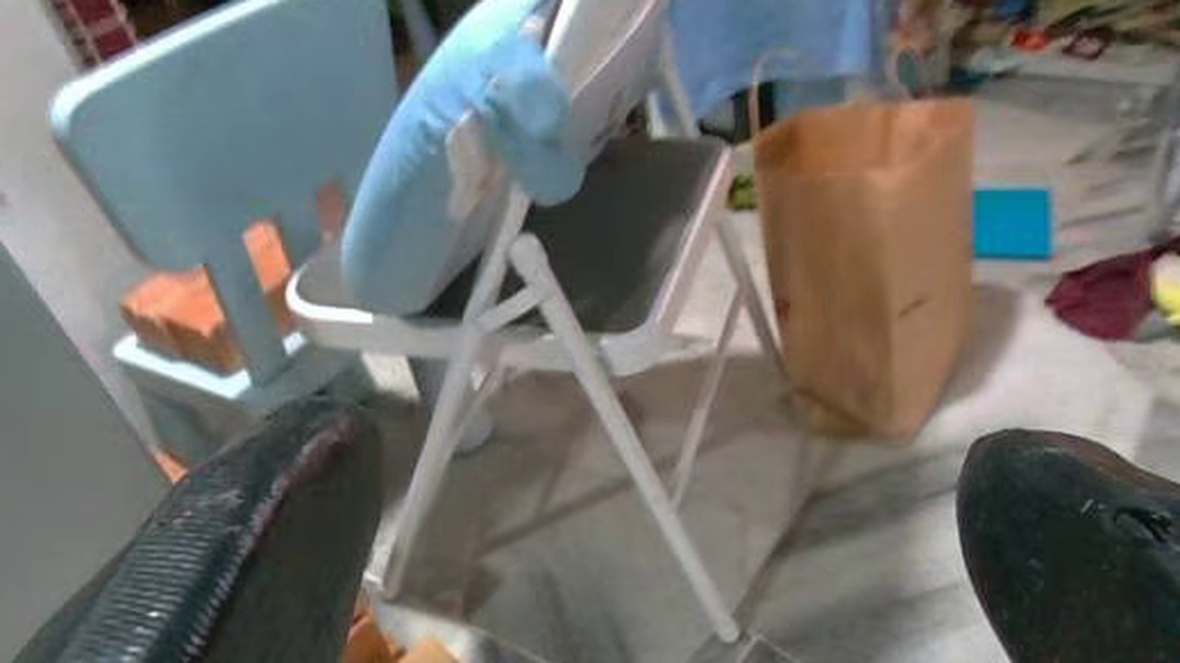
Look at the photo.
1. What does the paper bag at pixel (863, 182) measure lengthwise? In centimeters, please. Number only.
41.4
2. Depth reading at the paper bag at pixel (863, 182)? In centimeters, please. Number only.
96.6
